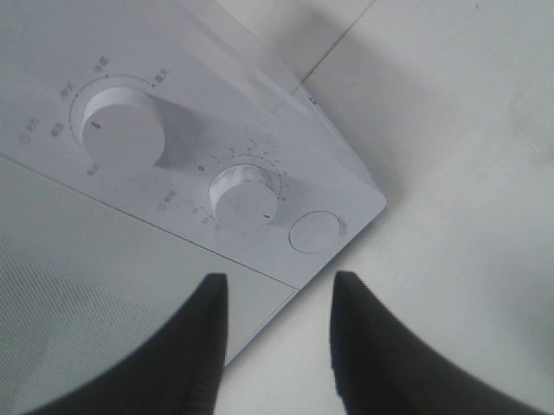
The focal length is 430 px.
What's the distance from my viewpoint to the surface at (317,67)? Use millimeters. The surface at (317,67) sits about 487 mm away.
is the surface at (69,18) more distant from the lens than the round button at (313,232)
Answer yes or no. no
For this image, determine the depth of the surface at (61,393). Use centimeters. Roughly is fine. The camera is 31 cm from the surface at (61,393).
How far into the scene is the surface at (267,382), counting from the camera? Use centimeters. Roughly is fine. That's 32 cm.
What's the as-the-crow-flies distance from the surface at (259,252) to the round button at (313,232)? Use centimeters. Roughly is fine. Around 4 cm.
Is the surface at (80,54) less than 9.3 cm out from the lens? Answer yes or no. no
